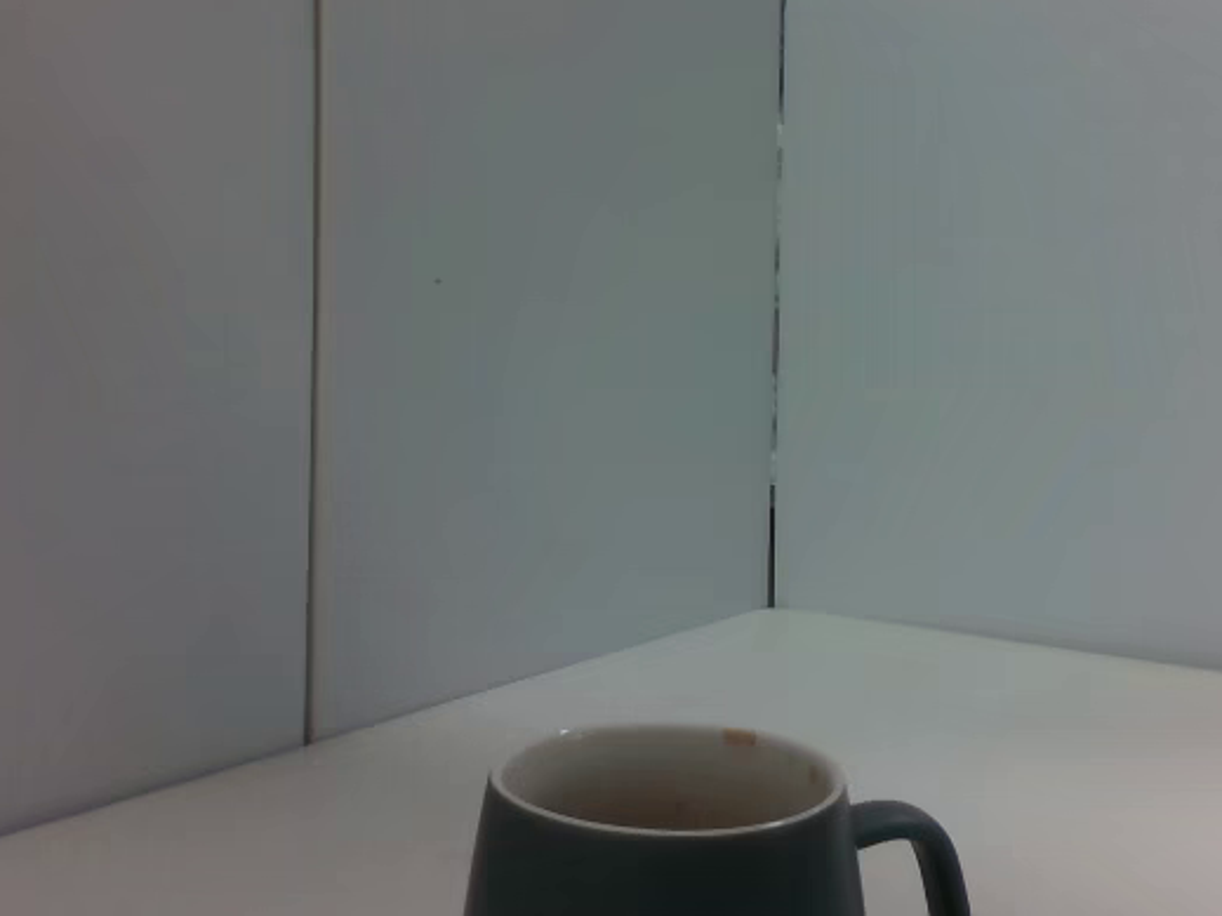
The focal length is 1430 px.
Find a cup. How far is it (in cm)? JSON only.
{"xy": [634, 787], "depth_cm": 35.5}
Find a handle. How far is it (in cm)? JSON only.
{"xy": [877, 820], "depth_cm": 33.9}
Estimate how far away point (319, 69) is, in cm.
62.3
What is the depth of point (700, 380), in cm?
85.5
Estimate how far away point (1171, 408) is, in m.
0.79
